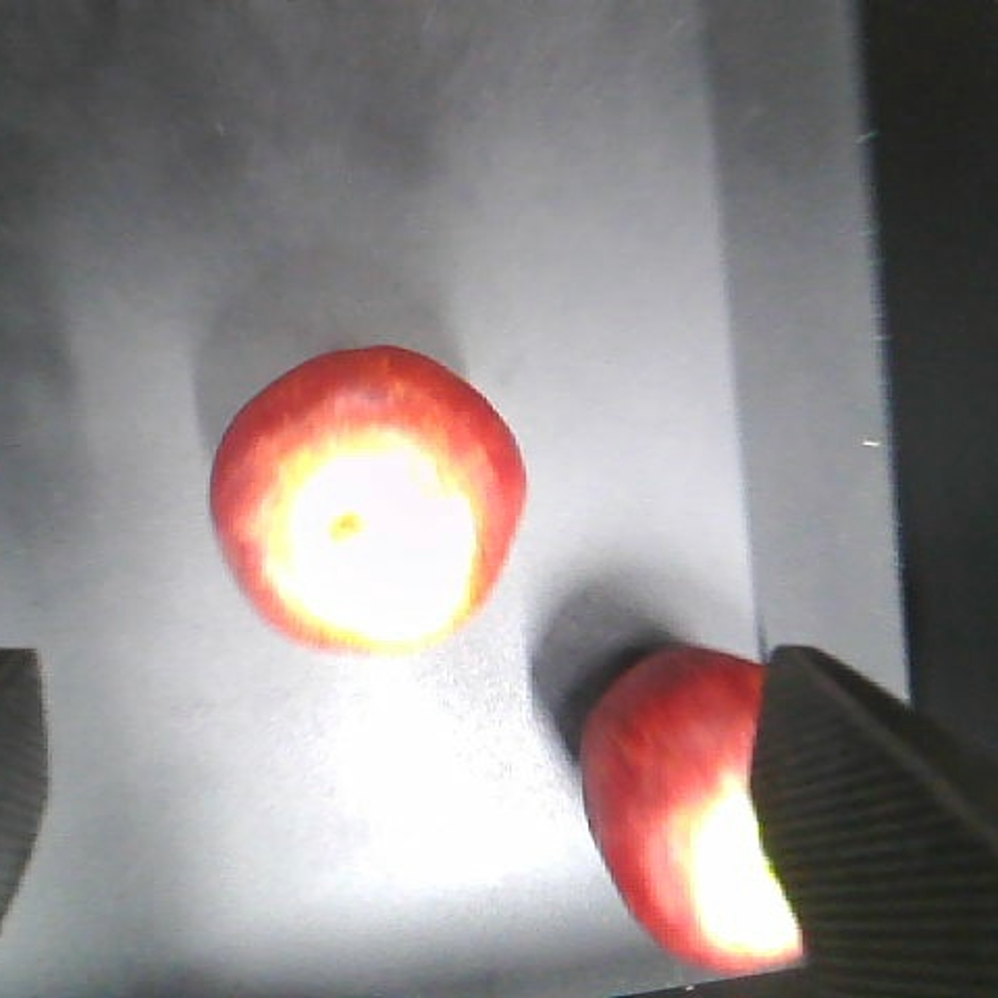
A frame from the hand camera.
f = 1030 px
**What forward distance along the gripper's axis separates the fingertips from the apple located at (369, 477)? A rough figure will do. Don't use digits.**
ten centimetres

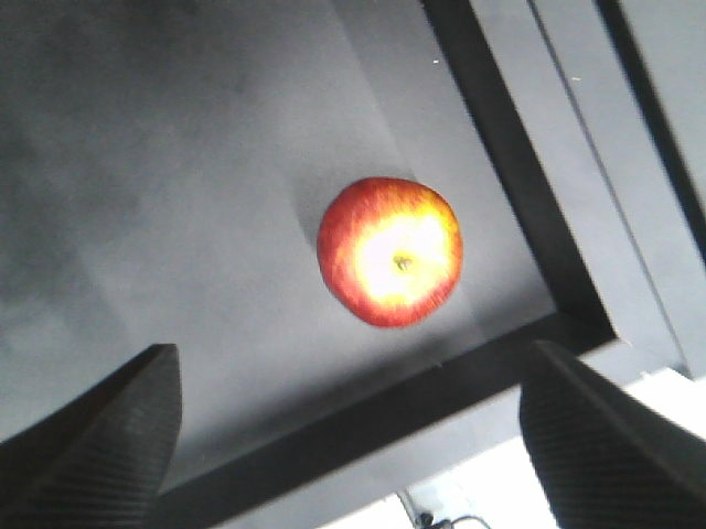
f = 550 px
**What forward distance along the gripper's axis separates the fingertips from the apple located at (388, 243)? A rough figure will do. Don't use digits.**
twelve centimetres

